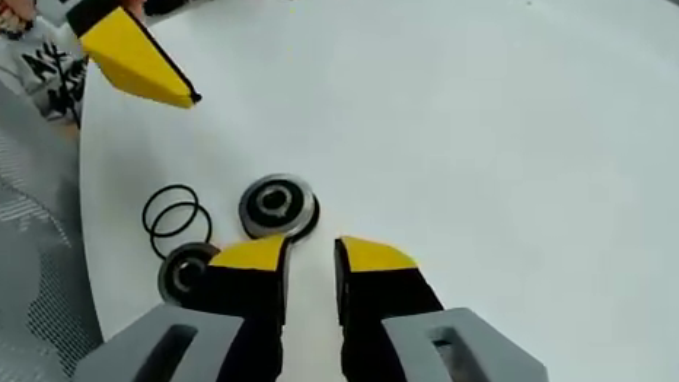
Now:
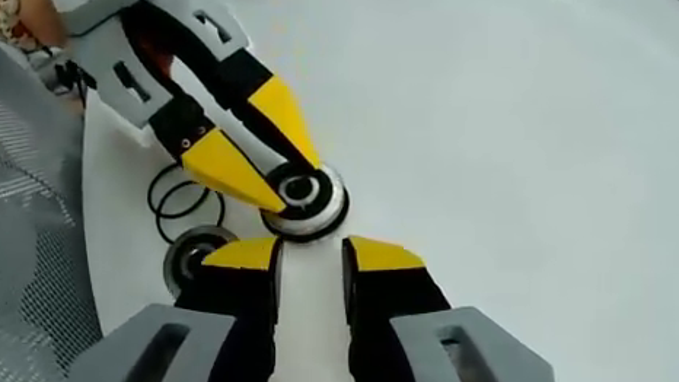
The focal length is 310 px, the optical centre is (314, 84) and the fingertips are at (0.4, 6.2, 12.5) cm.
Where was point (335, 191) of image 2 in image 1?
[306, 201]
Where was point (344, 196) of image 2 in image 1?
[315, 205]
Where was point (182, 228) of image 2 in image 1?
[174, 245]
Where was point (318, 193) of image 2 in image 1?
[291, 202]
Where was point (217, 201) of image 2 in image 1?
[205, 220]
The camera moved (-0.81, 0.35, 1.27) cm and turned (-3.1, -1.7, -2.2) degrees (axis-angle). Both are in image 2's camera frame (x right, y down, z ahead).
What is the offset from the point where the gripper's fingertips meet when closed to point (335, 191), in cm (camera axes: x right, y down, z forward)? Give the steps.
Same point in image 1: (306, 201)
Lens distortion: too large to triangulate
Depth by eye ≈ 13.5 cm
Right of the camera ≈ 1.0 cm
Down from the camera ≈ 4.9 cm
From the fingertips = (right, down, depth) - fingertips = (1.0, 4.9, 13.5) - (0.4, 6.2, 12.5) = (0.6, -1.3, 1.0) cm
Would the fingertips close on that exact spot? maybe
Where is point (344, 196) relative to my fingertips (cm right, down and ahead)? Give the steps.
Same point in image 1: (315, 205)
Lens distortion: too large to triangulate
Depth by eye ≈ 14.1 cm
Right of the camera ≈ 1.4 cm
Down from the camera ≈ 5.3 cm
From the fingertips = (right, down, depth) - fingertips = (1.4, 5.3, 14.1) - (0.4, 6.2, 12.5) = (1.0, -0.9, 1.6) cm
Would the fingertips close on that exact spot? no
